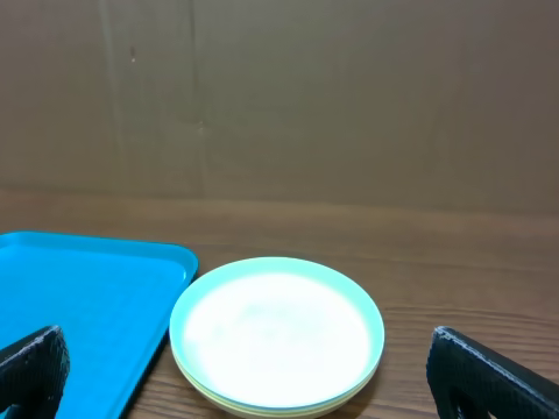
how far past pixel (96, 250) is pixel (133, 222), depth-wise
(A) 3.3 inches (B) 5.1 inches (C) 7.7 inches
A
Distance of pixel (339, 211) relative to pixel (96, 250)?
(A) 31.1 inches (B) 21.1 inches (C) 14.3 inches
C
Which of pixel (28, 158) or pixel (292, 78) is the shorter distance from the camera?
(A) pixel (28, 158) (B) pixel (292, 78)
B
